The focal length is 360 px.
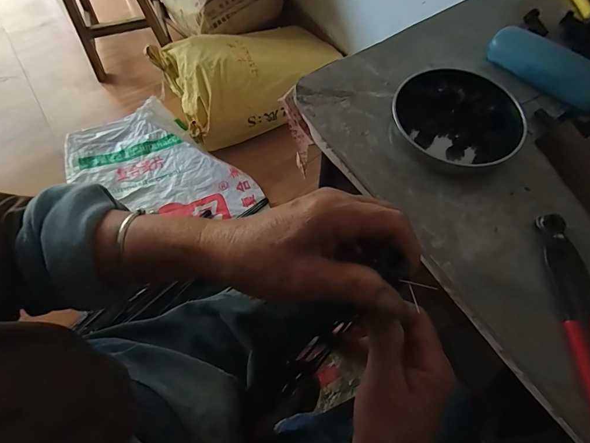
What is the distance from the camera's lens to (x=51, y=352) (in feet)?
0.710

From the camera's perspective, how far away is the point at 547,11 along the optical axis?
0.512 m

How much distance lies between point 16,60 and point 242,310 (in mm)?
1919

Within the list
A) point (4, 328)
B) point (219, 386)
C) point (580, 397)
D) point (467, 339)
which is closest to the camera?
point (4, 328)

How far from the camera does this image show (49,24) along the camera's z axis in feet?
5.970

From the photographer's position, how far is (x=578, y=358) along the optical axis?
0.300 meters

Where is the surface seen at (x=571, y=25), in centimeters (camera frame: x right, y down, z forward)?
(38.4, -27.2, 49.0)

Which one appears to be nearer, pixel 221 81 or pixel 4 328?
pixel 4 328

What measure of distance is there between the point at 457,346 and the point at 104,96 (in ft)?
5.409

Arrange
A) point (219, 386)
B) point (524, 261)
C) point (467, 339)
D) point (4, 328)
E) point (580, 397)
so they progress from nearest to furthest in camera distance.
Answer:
point (4, 328), point (580, 397), point (524, 261), point (219, 386), point (467, 339)

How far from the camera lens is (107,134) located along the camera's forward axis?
1.420 metres

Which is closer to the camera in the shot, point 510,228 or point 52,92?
point 510,228

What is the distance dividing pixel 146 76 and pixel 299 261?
66.47 inches

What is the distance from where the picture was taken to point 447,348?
102.6 cm

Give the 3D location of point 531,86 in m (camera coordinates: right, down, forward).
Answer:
(0.297, -0.169, 0.443)

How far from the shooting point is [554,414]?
30.9cm

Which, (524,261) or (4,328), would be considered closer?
(4,328)

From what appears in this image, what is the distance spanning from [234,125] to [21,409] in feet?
3.920

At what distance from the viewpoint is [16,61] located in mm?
1709

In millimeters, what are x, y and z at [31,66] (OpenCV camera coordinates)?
(-1211, -712, 1691)

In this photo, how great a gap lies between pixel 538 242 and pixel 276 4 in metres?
1.570

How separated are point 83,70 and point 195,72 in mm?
703

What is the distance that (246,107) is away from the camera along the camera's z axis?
1.274 m
